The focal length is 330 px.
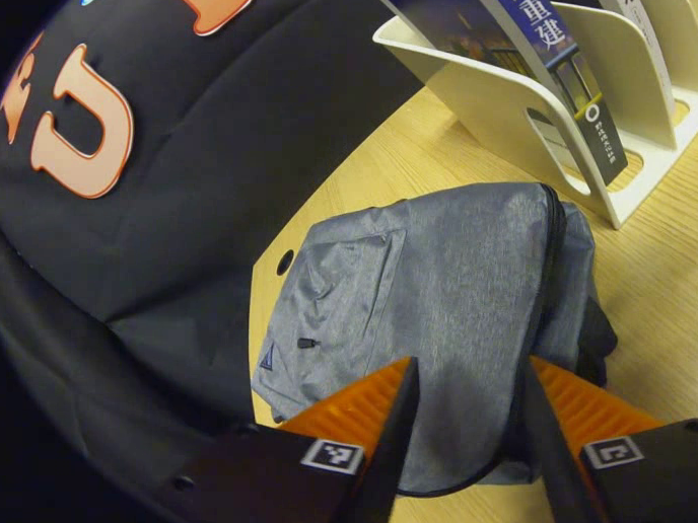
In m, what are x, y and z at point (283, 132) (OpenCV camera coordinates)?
(-0.144, -0.273, 0.581)

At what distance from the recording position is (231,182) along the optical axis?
62.5 cm

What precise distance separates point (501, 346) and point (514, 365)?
1.5 centimetres

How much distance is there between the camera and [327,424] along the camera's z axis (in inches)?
3.73

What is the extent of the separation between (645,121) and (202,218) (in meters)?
0.747

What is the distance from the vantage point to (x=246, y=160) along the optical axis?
602mm

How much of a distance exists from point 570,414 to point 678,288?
139 mm

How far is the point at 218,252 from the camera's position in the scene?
72.5cm

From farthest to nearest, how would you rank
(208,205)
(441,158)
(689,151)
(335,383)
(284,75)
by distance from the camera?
1. (208,205)
2. (284,75)
3. (441,158)
4. (335,383)
5. (689,151)

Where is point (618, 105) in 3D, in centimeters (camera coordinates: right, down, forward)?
(19.7, -13.8, 15.6)

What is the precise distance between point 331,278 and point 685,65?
1.475ft

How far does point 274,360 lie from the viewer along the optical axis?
393 millimetres

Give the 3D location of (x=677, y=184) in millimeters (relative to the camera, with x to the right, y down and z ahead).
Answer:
(224, -58, 133)

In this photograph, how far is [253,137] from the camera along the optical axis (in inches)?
22.50

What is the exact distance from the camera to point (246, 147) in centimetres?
58.2

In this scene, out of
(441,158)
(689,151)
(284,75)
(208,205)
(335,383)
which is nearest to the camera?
(689,151)

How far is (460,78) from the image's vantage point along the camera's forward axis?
0.566 ft

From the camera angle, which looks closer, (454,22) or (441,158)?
(454,22)

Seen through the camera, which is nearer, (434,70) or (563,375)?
(563,375)

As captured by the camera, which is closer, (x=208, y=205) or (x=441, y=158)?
(x=441, y=158)

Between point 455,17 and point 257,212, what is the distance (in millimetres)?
603

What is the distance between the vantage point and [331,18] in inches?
17.08

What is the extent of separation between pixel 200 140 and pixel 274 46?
235mm
